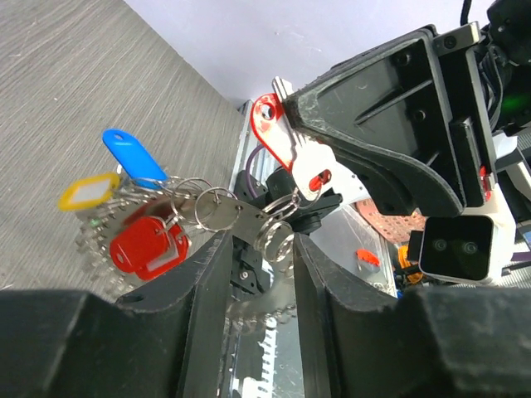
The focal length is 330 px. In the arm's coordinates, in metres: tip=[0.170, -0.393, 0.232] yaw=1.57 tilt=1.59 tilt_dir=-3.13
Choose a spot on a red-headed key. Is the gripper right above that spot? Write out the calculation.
Red-headed key: pixel (278, 133)
Where the gripper would land: (72, 340)
Offset right in the picture ≈ -0.025 m, after correcting for the viewing angle (in raw pixels, the point is right of the landing spot)
Offset up in the picture ≈ 0.022 m
Picture right, in the arm's axes = (cos(yaw), sin(yaw)) = (cos(1.57), sin(1.57)) = (0.001, 1.000)
Picture up, in the arm's axes = (-sin(yaw), cos(yaw)) = (-1.000, 0.001)
Move = offset right · picture right + offset up · picture up = -0.025 · (0.001, 1.000) + 0.022 · (-1.000, 0.001) = (-0.022, -0.025) m
Goal = tip + move = (0.170, -0.393) + (-0.022, -0.025) = (0.148, -0.418) m
Distance to move = √((-0.022)² + (-0.025)²) = 0.033 m
Lined up (within 0.02 m)? 0.033 ≥ 0.02, so no
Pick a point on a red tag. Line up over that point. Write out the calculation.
Red tag: pixel (150, 244)
Where the gripper would land: (72, 340)
Offset right in the picture ≈ -0.024 m, after correcting for the viewing angle (in raw pixels, the point is right of the landing spot)
Offset up in the picture ≈ 0.012 m
Picture right, in the arm's axes = (cos(yaw), sin(yaw)) = (cos(1.57), sin(1.57)) = (0.001, 1.000)
Picture up, in the arm's axes = (-sin(yaw), cos(yaw)) = (-1.000, 0.001)
Move = offset right · picture right + offset up · picture up = -0.024 · (0.001, 1.000) + 0.012 · (-1.000, 0.001) = (-0.012, -0.024) m
Goal = tip + move = (0.170, -0.393) + (-0.012, -0.024) = (0.158, -0.417) m
Distance to move = √((-0.012)² + (-0.024)²) = 0.027 m
Lined up before moving (within 0.02 m)? 0.027 ≥ 0.02, so no
